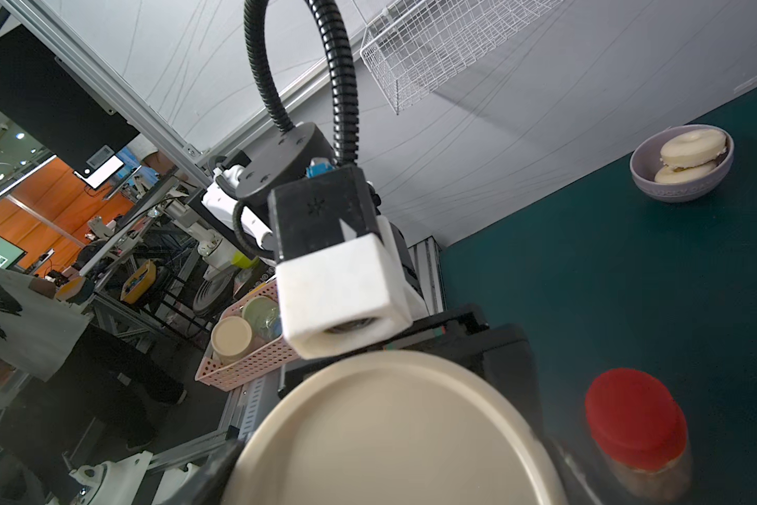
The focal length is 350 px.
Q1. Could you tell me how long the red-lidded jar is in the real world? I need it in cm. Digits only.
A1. 13

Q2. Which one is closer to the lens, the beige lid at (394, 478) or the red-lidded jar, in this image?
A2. beige lid

